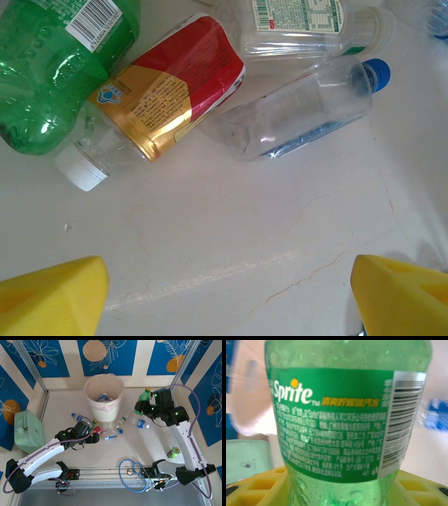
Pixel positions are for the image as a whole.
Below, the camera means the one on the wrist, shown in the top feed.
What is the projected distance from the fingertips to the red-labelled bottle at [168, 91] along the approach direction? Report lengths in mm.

96mm

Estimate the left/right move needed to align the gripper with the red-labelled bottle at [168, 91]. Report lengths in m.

0.035m to the left

